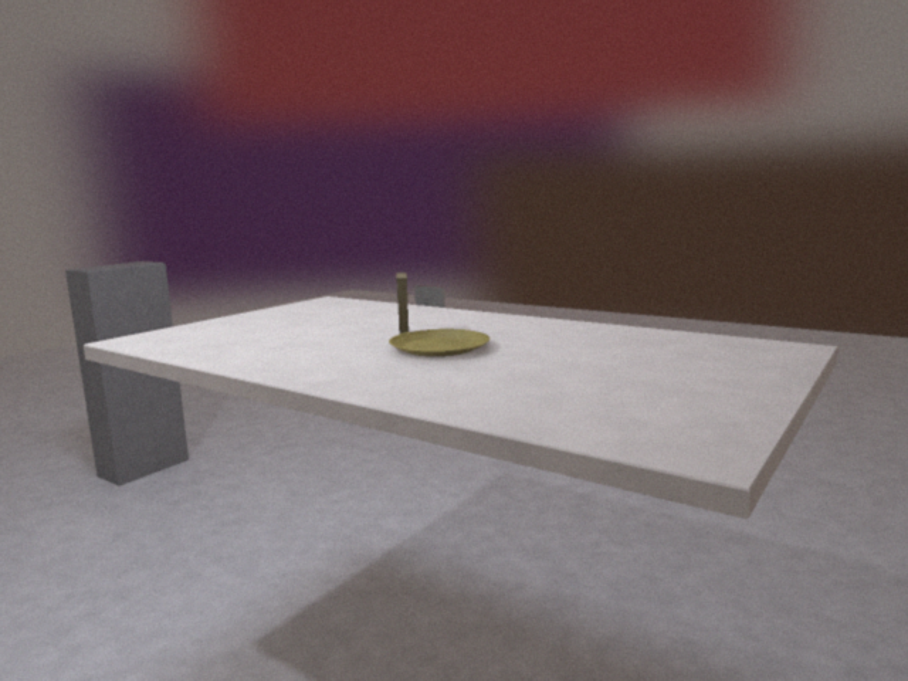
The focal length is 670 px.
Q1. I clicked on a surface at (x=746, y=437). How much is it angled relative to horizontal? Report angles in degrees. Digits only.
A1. 0

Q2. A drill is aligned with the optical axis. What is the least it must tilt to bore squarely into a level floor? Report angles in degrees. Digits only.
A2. 77

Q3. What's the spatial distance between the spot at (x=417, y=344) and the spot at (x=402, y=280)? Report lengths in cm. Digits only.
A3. 12

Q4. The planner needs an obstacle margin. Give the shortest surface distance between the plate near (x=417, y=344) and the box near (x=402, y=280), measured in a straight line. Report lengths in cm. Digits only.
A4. 1

